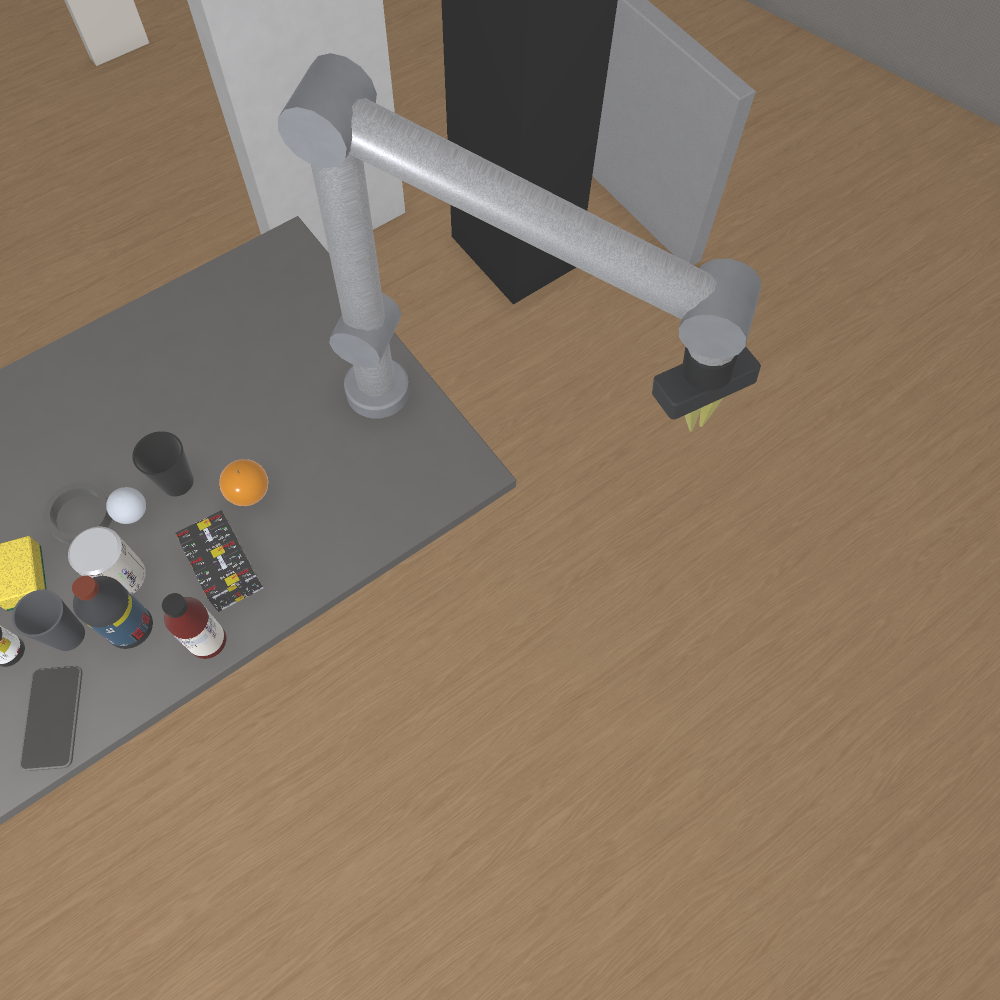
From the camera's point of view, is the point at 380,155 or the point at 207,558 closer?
the point at 380,155

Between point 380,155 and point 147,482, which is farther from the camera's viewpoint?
point 147,482

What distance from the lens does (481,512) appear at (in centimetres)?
238.8

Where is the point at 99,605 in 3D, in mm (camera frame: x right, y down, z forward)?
(-534, 141, 1215)

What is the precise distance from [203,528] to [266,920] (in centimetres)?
105.9

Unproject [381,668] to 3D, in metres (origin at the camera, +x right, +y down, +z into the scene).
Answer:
(-0.286, 0.407, 2.205)

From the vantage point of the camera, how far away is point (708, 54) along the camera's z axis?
7.388 ft

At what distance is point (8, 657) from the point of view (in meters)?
1.299

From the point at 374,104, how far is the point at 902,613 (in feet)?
6.135

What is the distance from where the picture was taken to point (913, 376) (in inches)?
102.19

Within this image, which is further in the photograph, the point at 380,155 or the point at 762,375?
the point at 762,375

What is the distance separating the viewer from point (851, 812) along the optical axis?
208.0cm

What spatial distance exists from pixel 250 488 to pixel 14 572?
0.359 m

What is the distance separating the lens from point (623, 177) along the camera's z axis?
2.760 meters

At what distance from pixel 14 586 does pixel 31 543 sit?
7.0cm

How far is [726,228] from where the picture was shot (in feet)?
9.250

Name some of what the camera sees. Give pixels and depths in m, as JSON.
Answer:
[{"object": "bottle", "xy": [193, 625], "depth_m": 1.224}, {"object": "cup", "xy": [160, 459], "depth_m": 1.429}]

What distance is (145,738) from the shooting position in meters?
2.123
